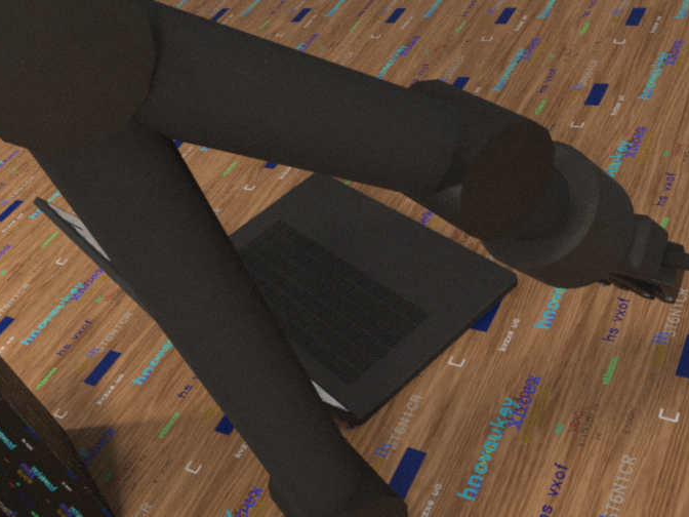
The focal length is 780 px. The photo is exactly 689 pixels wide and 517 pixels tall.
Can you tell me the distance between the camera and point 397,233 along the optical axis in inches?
34.96

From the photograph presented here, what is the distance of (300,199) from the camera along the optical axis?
98.1 centimetres

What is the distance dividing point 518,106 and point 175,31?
2.732 ft

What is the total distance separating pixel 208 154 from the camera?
113.9 cm

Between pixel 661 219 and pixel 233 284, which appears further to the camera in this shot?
pixel 661 219

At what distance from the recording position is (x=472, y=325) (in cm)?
77.5

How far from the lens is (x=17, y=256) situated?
1.075m

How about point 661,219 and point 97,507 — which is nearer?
point 97,507

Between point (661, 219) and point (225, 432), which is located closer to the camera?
point (225, 432)

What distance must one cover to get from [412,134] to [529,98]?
76.3 centimetres

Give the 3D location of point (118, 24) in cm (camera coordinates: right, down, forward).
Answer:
(-6.6, -6.8, 22.6)

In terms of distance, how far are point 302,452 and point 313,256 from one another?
52.5 cm

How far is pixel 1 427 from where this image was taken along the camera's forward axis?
1.924 ft

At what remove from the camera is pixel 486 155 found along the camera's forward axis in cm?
32.6

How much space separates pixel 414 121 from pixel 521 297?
19.82 inches

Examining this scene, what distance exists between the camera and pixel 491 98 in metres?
1.052

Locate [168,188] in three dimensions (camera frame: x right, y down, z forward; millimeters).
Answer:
(-62, -25, 272)
